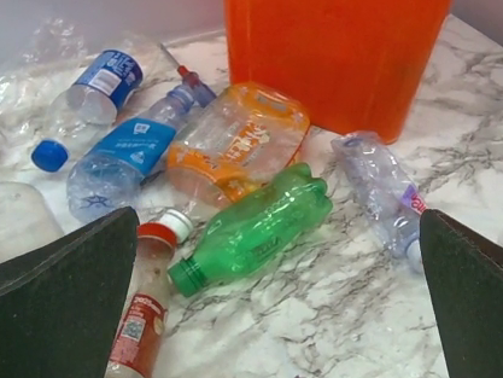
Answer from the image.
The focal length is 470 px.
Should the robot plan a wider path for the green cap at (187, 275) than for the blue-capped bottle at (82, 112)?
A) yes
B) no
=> B
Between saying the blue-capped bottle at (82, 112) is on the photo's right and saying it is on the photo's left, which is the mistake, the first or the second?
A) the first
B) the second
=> A
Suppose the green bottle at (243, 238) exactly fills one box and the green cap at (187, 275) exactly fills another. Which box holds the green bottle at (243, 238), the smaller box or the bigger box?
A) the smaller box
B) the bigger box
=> B
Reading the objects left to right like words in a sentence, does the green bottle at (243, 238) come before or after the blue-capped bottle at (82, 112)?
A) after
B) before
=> A
